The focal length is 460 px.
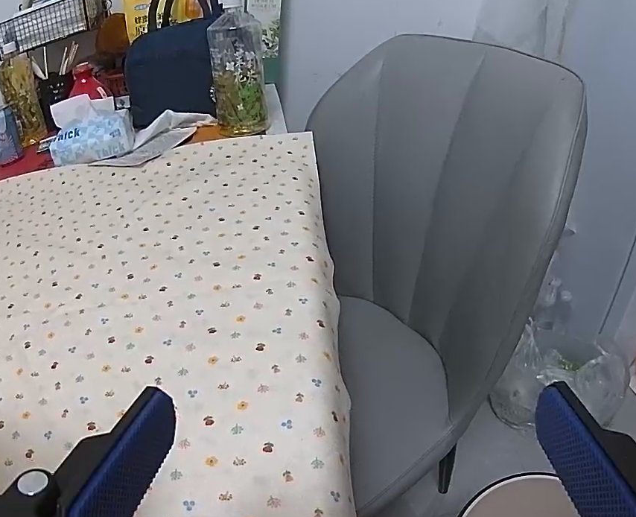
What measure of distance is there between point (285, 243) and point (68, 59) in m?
0.774

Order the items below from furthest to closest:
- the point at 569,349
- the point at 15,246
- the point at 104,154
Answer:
1. the point at 569,349
2. the point at 104,154
3. the point at 15,246

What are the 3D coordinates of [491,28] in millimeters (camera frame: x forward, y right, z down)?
(1023, 441, -601)

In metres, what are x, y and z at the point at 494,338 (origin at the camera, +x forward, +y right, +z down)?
(0.525, 0.214, 0.099)

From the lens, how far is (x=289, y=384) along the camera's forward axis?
31.3 centimetres

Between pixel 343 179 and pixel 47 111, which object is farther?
pixel 47 111

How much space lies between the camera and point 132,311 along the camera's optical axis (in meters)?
0.385

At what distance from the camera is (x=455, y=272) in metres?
0.648

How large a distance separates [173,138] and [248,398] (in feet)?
1.829

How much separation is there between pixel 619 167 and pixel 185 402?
3.344 ft

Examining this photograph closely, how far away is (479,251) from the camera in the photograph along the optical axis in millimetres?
592

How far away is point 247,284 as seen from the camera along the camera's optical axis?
1.334 feet

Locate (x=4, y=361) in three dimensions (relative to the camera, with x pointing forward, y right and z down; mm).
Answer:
(333, -283, 91)

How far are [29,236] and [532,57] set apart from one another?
715mm

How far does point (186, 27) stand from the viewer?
706mm

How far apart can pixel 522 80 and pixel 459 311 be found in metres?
0.337

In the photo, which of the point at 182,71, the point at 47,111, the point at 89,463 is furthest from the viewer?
the point at 47,111

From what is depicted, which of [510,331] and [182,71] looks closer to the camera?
[510,331]

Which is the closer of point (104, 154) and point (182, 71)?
point (104, 154)

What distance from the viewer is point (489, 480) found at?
3.052 ft

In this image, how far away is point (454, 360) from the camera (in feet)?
2.082

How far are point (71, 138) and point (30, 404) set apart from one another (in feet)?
1.646

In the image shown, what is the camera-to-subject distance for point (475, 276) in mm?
595
